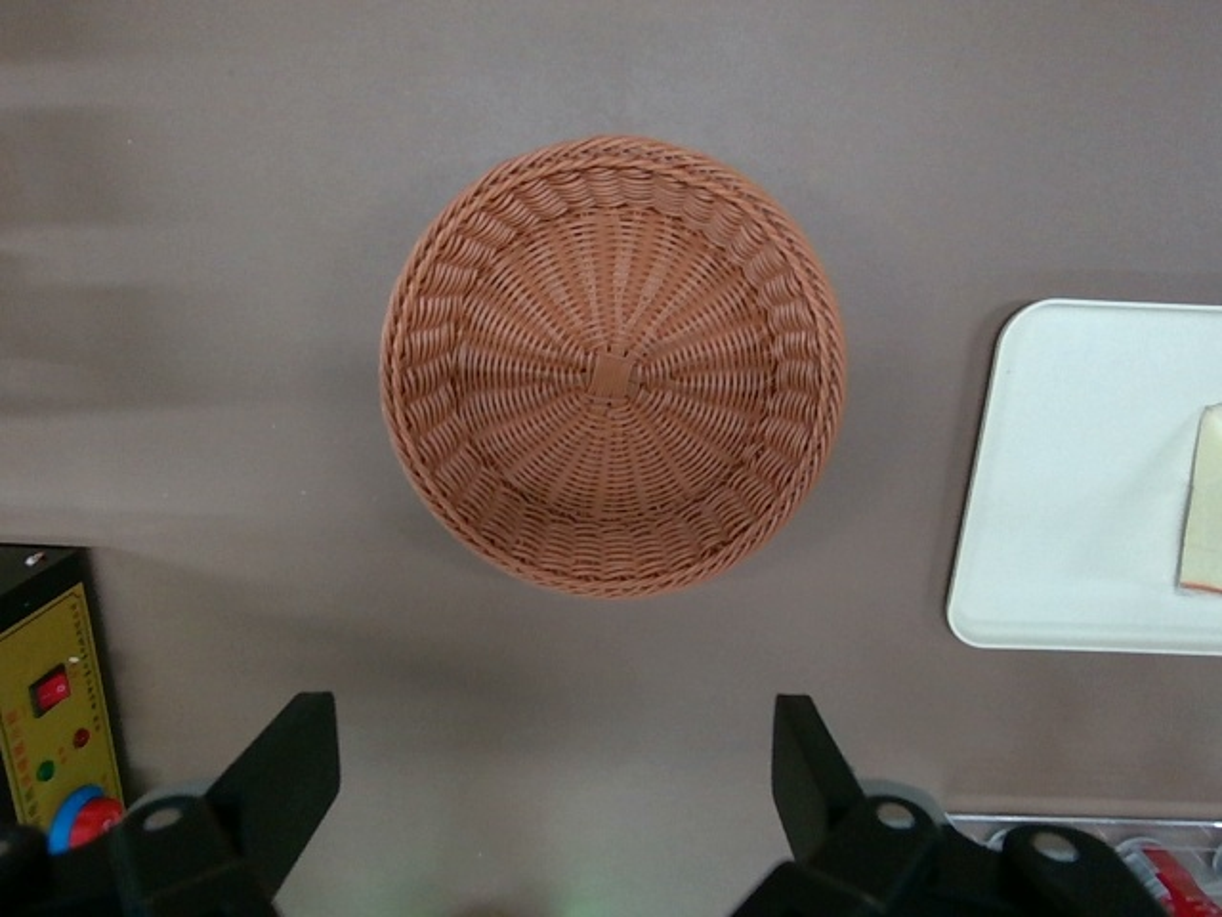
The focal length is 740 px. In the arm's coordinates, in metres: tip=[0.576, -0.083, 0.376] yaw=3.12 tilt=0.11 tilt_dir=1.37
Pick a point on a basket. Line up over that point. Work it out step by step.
Basket: pixel (611, 363)
Where the gripper would land: (604, 403)
Error right in the picture ≈ 0.005 m
Error up in the picture ≈ 0.027 m
Picture right, in the arm's axes = (cos(yaw), sin(yaw)) = (cos(3.12), sin(3.12)) = (-1.000, 0.022)
Picture up, in the arm's axes = (-sin(yaw), cos(yaw)) = (-0.022, -1.000)
Move = error right · picture right + error up · picture up = 0.005 · (-1.000, 0.022) + 0.027 · (-0.022, -1.000) = (-0.006, -0.027) m
Goal = tip + move = (0.576, -0.083) + (-0.006, -0.027) = (0.570, -0.110) m
Distance to move = √((-0.006)² + (-0.027)²) = 0.028 m
Lined up already (within 0.02 m)? 0.028 ≥ 0.02, so no
